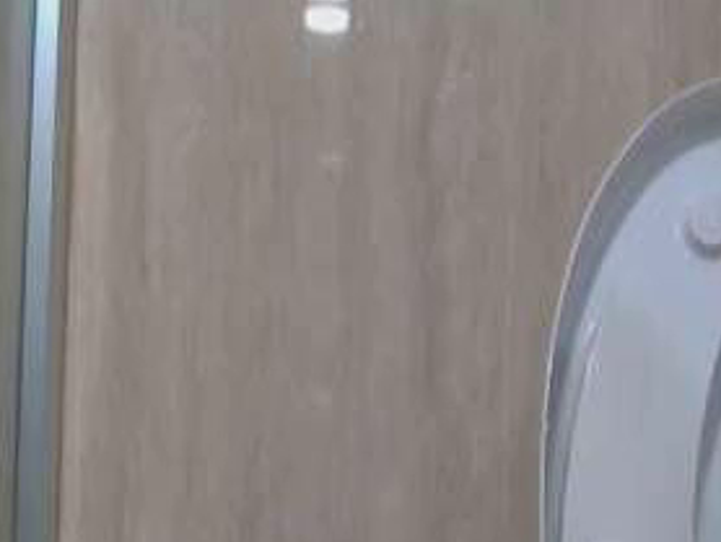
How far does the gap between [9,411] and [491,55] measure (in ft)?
1.717

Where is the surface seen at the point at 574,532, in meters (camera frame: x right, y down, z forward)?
(0.124, 0.116, 0.487)

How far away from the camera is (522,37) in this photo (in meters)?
0.858

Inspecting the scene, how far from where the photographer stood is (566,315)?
543 mm

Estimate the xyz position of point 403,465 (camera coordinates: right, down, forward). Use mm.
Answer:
(37, 138, 784)

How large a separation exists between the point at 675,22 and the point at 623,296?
1.318ft

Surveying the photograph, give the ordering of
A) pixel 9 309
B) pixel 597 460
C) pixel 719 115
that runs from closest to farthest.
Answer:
pixel 597 460 → pixel 719 115 → pixel 9 309

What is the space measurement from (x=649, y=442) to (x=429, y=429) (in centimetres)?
30.5

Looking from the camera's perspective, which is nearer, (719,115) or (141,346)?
(719,115)

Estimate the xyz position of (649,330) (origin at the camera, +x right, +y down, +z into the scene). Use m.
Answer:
(0.184, 0.029, 0.540)

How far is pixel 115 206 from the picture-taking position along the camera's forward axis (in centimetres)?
81.7

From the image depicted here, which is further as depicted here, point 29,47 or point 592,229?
point 29,47

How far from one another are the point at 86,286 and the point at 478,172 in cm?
38.8

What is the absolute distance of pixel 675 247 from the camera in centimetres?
56.0

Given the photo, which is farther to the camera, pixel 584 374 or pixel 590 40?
pixel 590 40

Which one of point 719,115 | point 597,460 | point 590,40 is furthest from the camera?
point 590,40

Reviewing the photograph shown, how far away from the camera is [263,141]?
0.833m

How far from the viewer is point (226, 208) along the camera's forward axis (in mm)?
821

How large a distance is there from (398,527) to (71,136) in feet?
1.389

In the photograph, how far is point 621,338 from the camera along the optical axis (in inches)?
21.22

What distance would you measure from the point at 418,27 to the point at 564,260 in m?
0.225

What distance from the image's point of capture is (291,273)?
813 millimetres

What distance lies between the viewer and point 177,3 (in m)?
0.847
